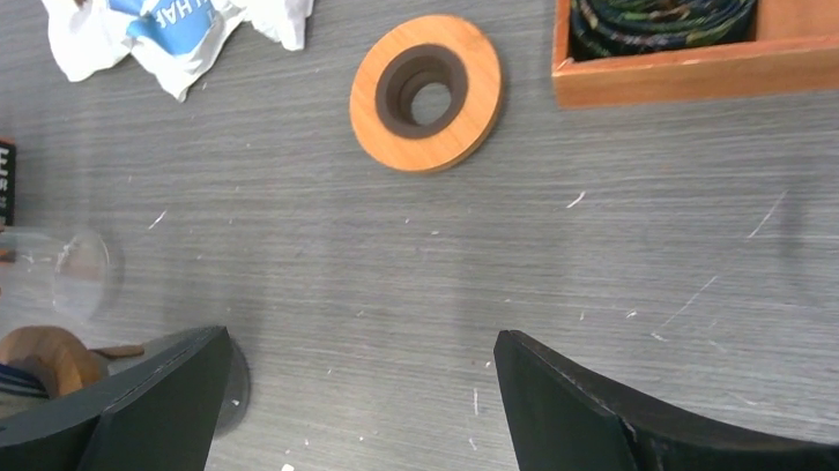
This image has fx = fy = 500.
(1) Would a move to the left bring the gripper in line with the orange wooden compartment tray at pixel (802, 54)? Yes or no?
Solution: no
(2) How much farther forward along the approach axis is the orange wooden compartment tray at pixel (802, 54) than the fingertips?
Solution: 13.2 cm
